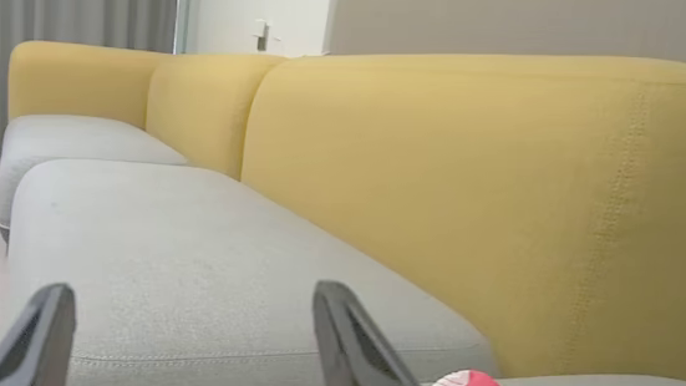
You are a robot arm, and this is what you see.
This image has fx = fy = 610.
Which one's nearer, the yellow sofa backrest at (x=513, y=177) or the spot at pixel (x=453, y=28)?
Answer: Should be the yellow sofa backrest at (x=513, y=177).
distance from camera to the spot at pixel (x=211, y=177)?
Answer: It's about 1.44 m away.
which is deeper the spot at pixel (x=137, y=111) or the spot at pixel (x=416, y=258)
Answer: Farther: the spot at pixel (x=137, y=111)
Estimate how far from the lens the spot at pixel (x=35, y=122) is.
Answer: About 2.10 m from the camera.
Along the viewing direction, how far away is the spot at pixel (x=328, y=76)?
Answer: Depth: 1.35 m.
